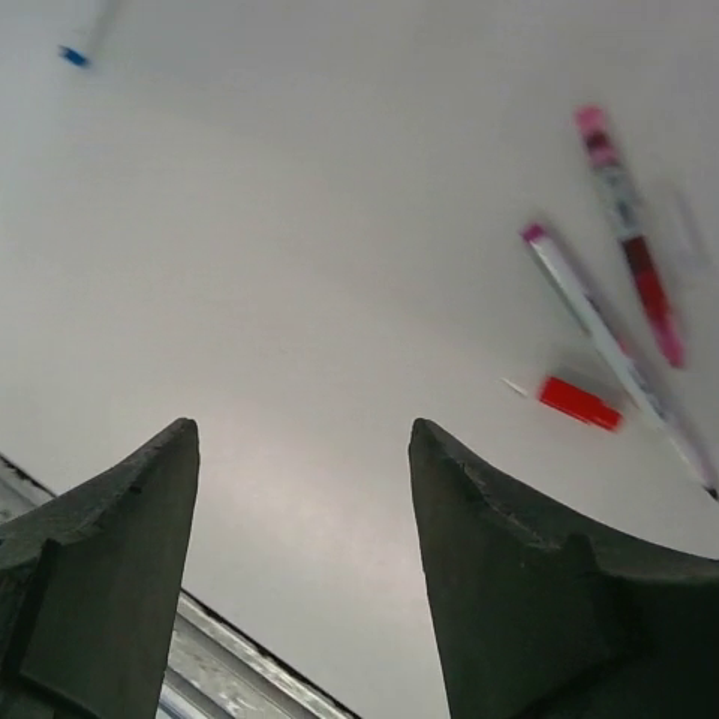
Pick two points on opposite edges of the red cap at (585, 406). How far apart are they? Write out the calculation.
Physical span ≈ 3.4 cm
Edges: (542, 386), (619, 423)
Span in the image = √((619 − 542)² + (423 − 386)²) = 85 px
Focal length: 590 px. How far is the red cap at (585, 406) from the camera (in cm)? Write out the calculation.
Depth = focal length × physical span ÷ span in the image = 590 × 3.4 ÷ 85 = 23.6 cm
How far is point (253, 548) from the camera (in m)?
0.303
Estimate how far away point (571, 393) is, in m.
0.246
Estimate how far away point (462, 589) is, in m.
0.097
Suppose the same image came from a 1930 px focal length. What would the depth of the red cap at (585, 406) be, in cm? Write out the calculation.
Depth = focal length × physical span ÷ span in the image = 1930 × 3.4 ÷ 85 = 77.2 cm
